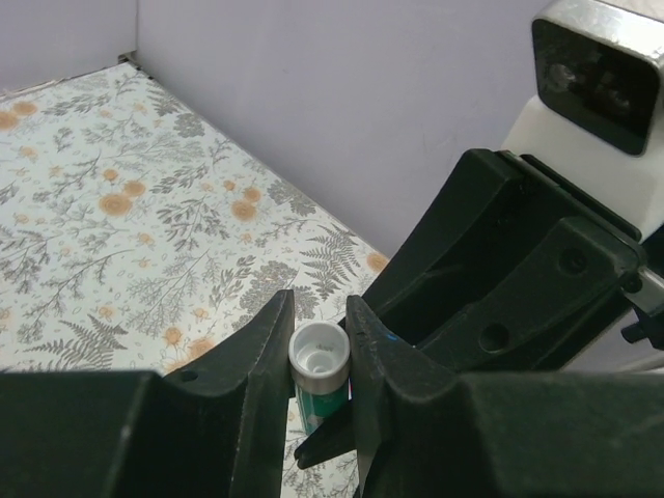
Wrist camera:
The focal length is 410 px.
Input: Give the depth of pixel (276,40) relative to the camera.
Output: 61.8cm.
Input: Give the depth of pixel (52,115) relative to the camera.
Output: 60.1cm.
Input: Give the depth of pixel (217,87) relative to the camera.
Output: 71.9cm.
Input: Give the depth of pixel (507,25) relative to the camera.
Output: 47.0cm.
